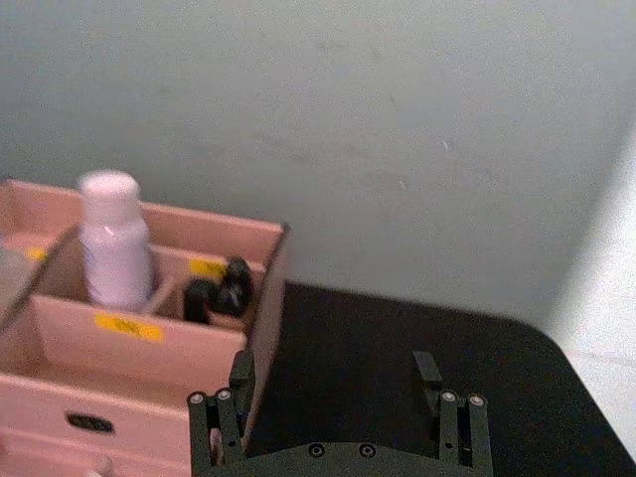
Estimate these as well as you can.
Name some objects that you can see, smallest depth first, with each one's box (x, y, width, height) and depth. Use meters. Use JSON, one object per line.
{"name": "black plastic object", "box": [66, 412, 48, 21], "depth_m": 0.238}
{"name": "white bottle", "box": [80, 170, 72, 141], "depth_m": 0.262}
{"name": "black plastic object", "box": [184, 278, 36, 46], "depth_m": 0.280}
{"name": "black plastic object", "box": [210, 256, 42, 61], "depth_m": 0.280}
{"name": "pink storage organizer", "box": [0, 181, 286, 296], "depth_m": 0.290}

